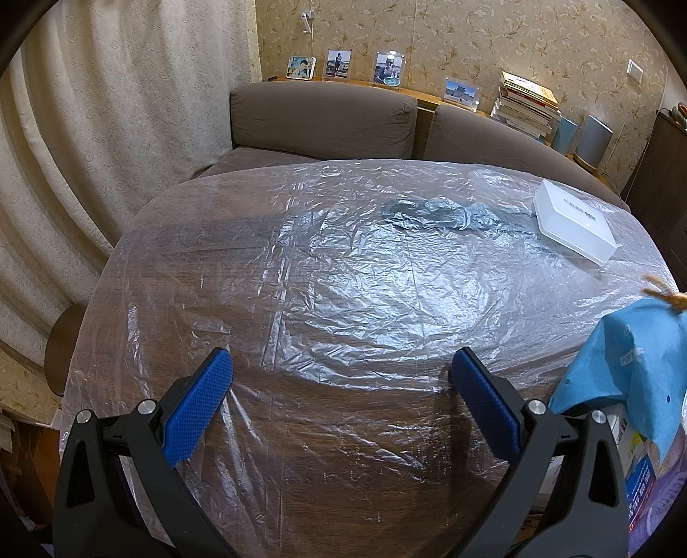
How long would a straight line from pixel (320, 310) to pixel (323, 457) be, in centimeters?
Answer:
6.4 centimeters.
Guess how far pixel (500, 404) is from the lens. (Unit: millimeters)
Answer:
66 millimeters.
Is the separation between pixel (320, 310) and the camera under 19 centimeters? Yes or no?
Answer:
Yes.
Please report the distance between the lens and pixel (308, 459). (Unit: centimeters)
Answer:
8.3 centimeters.
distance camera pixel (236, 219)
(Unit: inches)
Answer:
6.2 inches.
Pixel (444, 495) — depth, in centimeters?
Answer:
7.2 centimeters.
